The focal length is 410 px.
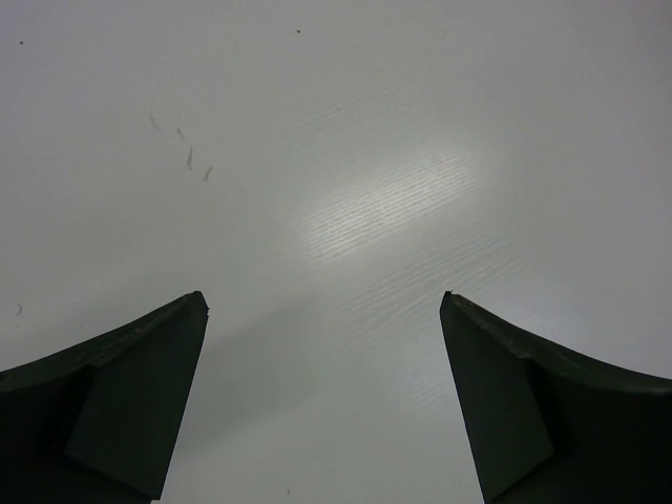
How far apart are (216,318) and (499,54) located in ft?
1.110

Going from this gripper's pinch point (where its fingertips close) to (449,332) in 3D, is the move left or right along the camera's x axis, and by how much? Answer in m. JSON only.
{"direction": "right", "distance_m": 0.044}

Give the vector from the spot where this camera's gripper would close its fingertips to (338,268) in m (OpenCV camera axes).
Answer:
(0.006, -0.006, 0.189)

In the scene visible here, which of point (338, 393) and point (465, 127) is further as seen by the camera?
point (465, 127)

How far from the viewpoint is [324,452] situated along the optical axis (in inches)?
13.07

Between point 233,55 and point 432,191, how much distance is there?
0.649 feet

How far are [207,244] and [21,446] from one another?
26.3 centimetres

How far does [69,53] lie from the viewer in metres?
0.306

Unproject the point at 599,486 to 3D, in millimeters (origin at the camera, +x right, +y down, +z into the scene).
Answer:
(41, 37, 65)

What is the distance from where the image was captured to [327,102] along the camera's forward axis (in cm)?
34.1

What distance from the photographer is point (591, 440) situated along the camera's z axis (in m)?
0.061

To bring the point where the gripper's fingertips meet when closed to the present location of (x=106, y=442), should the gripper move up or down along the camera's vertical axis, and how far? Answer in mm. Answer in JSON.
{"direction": "down", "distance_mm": 23}

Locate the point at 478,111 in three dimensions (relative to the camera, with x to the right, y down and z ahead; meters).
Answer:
(0.123, -0.126, 0.365)

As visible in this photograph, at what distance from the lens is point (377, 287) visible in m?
0.344

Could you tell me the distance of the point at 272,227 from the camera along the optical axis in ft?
1.081

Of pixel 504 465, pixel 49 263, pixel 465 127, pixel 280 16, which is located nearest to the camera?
pixel 504 465

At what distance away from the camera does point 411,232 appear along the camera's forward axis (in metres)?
0.350

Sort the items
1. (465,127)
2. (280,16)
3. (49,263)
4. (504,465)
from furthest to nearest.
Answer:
(465,127)
(280,16)
(49,263)
(504,465)

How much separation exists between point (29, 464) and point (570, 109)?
0.447 meters

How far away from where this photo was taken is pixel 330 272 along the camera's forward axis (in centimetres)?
33.7

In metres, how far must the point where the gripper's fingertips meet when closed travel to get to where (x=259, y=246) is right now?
0.188

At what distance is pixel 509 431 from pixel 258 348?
0.844ft

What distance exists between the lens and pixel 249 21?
33.1 centimetres

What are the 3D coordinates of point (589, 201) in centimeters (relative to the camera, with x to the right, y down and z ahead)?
(23.5, -4.8, 38.4)

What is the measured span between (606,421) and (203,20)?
14.53 inches

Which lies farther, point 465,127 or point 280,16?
point 465,127
